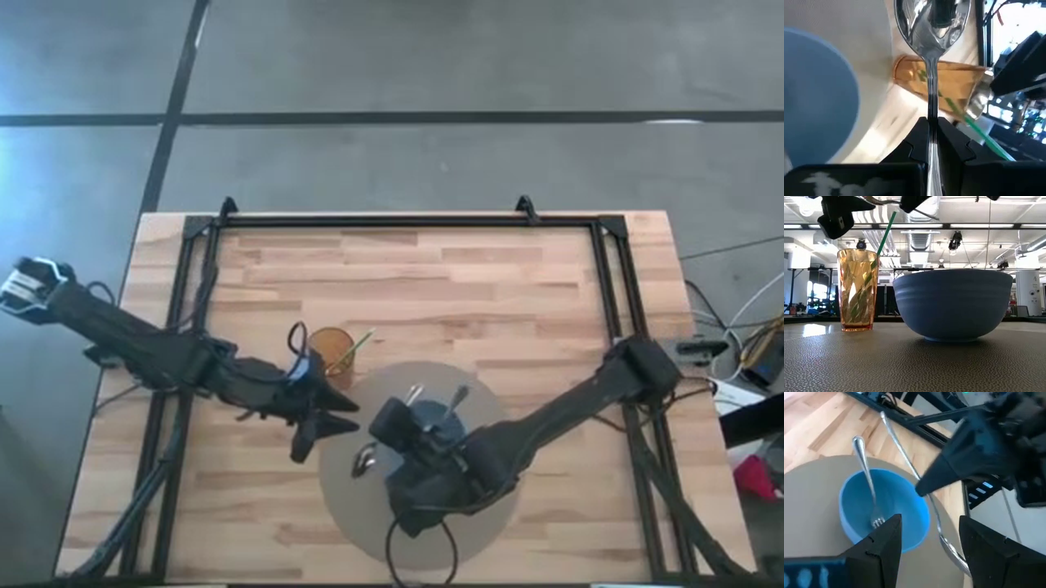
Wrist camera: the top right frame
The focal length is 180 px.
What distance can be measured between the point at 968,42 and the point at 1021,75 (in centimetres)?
41.2

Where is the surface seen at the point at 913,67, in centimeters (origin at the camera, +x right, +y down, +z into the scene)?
(-0.2, -5.1, 29.8)

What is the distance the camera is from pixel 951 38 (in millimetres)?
95

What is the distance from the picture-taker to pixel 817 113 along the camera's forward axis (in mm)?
210

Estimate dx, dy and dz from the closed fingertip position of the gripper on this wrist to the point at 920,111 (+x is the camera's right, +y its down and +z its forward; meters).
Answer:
(0.002, 0.015, 0.340)

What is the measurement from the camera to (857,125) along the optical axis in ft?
1.012

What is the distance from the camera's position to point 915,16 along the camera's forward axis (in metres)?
0.085

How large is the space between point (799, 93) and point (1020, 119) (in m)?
3.728

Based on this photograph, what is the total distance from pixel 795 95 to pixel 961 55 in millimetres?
427

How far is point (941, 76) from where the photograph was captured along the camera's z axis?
266 mm

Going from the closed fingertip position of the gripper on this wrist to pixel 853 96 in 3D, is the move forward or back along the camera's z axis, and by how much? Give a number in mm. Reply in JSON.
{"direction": "forward", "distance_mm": 89}

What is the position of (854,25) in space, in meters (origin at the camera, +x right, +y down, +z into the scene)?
(-0.082, -0.098, 0.241)

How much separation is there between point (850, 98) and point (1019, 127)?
4.080 metres

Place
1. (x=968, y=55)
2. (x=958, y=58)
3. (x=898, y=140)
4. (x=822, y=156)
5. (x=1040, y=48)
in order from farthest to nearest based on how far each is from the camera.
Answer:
(x=968, y=55), (x=958, y=58), (x=898, y=140), (x=822, y=156), (x=1040, y=48)

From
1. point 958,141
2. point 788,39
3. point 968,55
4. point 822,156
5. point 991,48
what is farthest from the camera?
point 991,48

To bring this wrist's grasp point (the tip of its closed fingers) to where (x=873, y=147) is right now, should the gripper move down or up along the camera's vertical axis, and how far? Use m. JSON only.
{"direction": "down", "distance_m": 0.082}

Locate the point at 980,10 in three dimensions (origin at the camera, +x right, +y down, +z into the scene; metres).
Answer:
(0.176, -0.235, 0.467)

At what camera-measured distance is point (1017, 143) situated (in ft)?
12.500

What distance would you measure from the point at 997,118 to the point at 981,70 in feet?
12.781

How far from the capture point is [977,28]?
20.67 inches

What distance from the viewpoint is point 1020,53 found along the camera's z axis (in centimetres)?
14.5

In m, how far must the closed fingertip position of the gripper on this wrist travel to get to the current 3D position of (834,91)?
0.140

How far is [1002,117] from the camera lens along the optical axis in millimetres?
3552

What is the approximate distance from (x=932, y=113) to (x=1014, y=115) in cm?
374.4

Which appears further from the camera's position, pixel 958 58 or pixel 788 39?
pixel 958 58

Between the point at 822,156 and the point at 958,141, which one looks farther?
the point at 822,156

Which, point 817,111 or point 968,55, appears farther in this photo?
point 968,55
